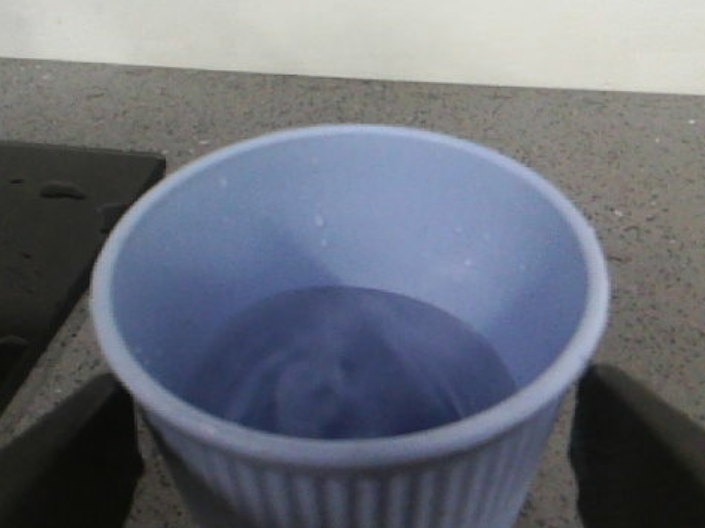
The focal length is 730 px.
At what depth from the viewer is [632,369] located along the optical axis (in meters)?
0.245

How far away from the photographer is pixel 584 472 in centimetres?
11.3

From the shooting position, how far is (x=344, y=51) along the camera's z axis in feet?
1.339

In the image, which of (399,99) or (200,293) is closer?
(200,293)

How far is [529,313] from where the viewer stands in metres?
0.115

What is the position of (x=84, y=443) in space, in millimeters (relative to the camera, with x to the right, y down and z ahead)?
(-33, 22, 94)

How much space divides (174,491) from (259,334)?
0.335 ft

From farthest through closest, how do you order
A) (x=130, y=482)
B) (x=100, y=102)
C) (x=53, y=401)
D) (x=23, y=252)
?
(x=100, y=102)
(x=23, y=252)
(x=53, y=401)
(x=130, y=482)

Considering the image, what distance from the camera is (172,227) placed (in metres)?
0.114

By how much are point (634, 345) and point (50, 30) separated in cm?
36.3

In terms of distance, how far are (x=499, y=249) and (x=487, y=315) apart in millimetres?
13

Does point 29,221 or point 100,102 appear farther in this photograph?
point 100,102

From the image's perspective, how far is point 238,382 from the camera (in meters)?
0.126

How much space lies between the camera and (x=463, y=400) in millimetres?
124

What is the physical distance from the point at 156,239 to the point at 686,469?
3.05 inches

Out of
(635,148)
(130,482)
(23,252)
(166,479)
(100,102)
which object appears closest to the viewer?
(130,482)

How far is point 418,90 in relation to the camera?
1.314 feet

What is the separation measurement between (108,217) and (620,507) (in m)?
0.253

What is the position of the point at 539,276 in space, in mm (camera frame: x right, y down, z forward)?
(29, 2, 112)

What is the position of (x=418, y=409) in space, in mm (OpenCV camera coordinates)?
(11, 25, 125)

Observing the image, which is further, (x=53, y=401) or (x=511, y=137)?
(x=511, y=137)

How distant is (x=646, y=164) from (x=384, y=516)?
0.302m

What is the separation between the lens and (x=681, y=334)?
25.7cm
